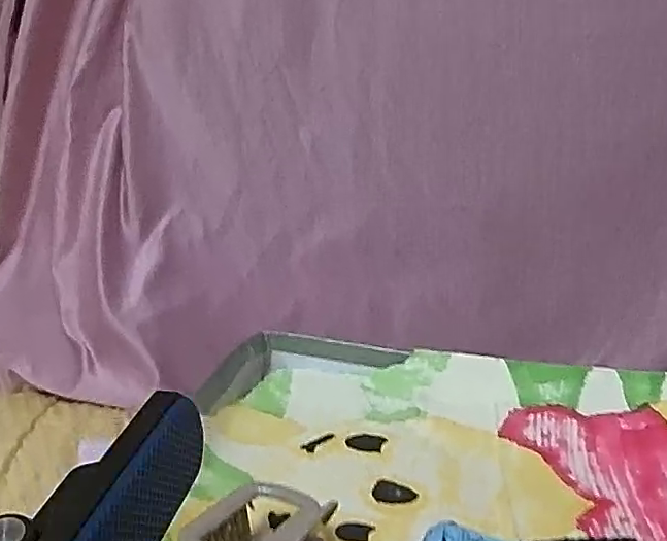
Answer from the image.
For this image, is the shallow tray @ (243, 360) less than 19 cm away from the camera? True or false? False
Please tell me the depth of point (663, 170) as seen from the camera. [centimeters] 93.4
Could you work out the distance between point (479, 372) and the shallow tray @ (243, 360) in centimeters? 14.9
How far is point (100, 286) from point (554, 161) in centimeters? 70.0
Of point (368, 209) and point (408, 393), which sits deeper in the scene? point (368, 209)
